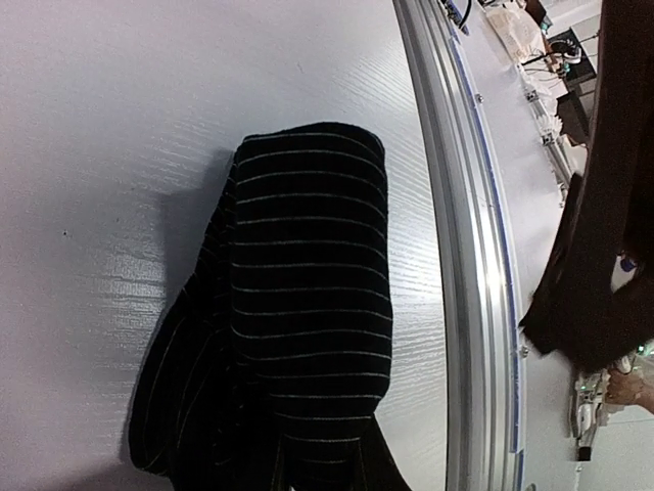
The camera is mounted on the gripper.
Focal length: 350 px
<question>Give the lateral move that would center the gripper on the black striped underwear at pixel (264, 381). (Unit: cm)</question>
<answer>1.2 centimetres left to line up with the black striped underwear at pixel (264, 381).</answer>
